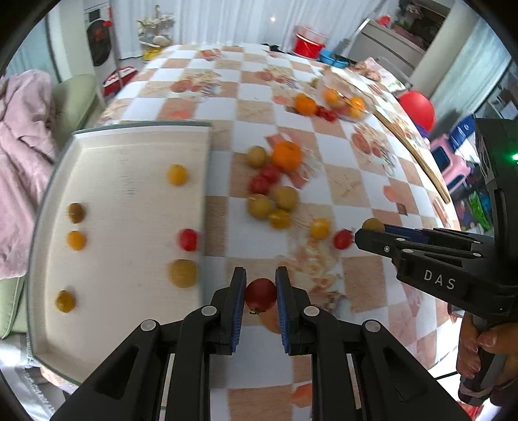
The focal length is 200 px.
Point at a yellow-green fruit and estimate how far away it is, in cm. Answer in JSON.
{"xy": [285, 195], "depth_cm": 20.5}
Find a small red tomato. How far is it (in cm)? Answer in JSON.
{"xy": [259, 293], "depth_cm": 11.1}
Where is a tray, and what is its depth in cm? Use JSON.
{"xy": [112, 170], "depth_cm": 19.1}
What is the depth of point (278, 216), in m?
0.197
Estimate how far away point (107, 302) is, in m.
0.138
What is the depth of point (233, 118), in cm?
26.9
